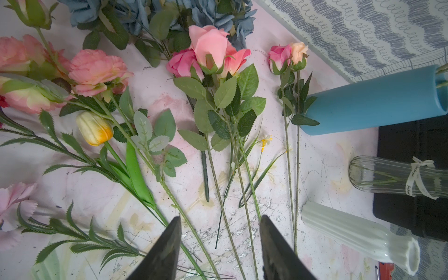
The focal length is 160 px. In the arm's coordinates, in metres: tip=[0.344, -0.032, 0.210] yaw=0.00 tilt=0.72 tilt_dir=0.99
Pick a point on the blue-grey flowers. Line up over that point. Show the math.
Blue-grey flowers: pixel (213, 14)
Where the gripper would land: (171, 180)
Offset right in the picture ≈ 0.049 m
Offset up in the picture ≈ 0.254 m
Picture right, in the arm's axes = (cos(yaw), sin(yaw)) = (cos(0.00), sin(0.00)) = (1.000, 0.000)
Picture up, in the arm's axes = (-sin(yaw), cos(yaw)) = (0.000, 1.000)
Move = offset right · picture right + offset up · picture up = 0.049 · (1.000, 0.000) + 0.254 · (0.000, 1.000) = (0.049, 0.254) m
Target = tip + move = (0.344, -0.032) + (0.049, 0.254) = (0.393, 0.222) m
Distance to move = √(0.049² + 0.254²) = 0.259 m
Lined up before the move (within 0.02 m)? 0.259 ≥ 0.02, so no
